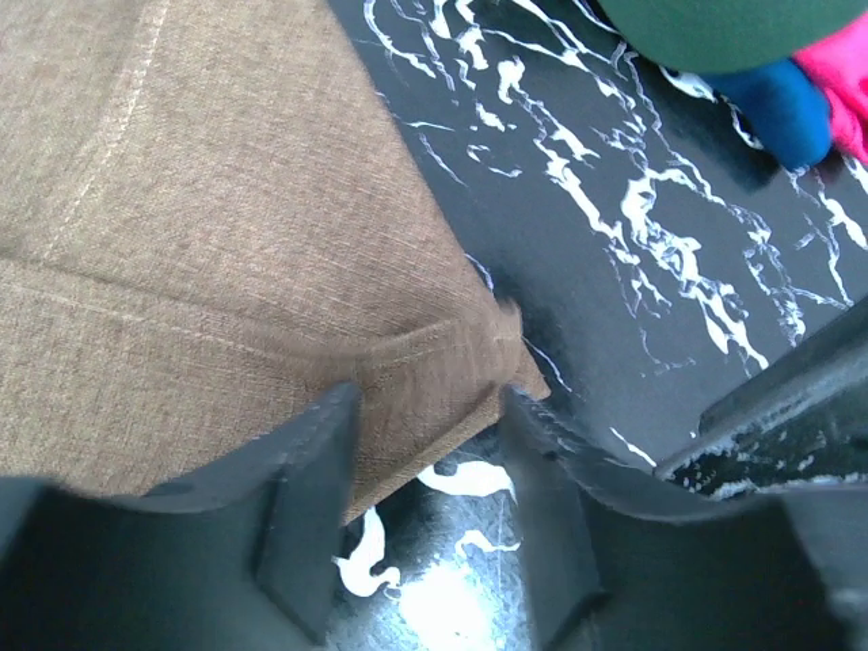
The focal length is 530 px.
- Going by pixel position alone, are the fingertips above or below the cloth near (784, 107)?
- below
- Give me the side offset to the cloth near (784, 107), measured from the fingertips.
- right: 16.5 cm
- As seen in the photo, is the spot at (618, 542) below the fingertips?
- yes
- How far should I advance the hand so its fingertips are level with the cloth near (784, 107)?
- 15.8 cm
